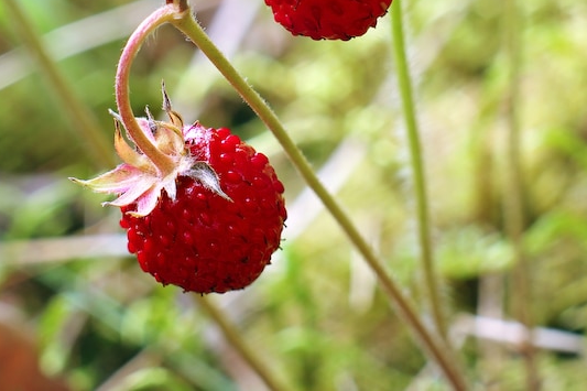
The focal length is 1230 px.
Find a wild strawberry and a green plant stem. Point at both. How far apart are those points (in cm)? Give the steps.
Wild strawberry: at (197, 206), depth ≈ 8.6 cm
Green plant stem: at (413, 142), depth ≈ 10.5 cm
Difference in the image plane ≈ 1.8 cm
Depth difference = 10.5 − 8.6 = 1.9 cm
Total distance = √(difference in the image plane² + depth difference²) = √(1.8² + 1.9²) = 2.6 cm
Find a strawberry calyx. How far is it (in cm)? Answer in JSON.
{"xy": [152, 165], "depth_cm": 8.8}
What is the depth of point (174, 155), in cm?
8.8
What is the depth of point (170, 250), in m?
0.086
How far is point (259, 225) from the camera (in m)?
0.087
